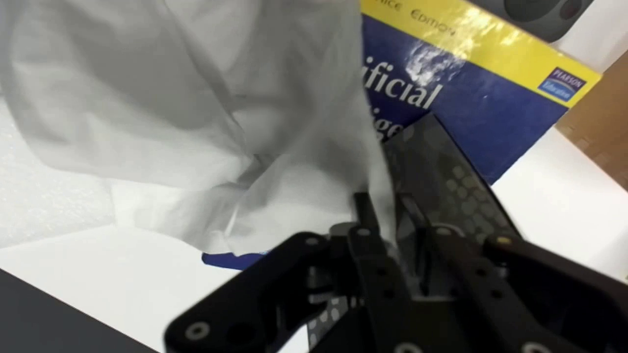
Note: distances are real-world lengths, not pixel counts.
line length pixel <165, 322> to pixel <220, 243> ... 8.6 inches
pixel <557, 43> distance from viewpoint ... 9.5 inches
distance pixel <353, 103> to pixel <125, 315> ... 14.5 inches
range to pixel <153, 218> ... 10.9 inches
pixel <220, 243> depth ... 10.2 inches
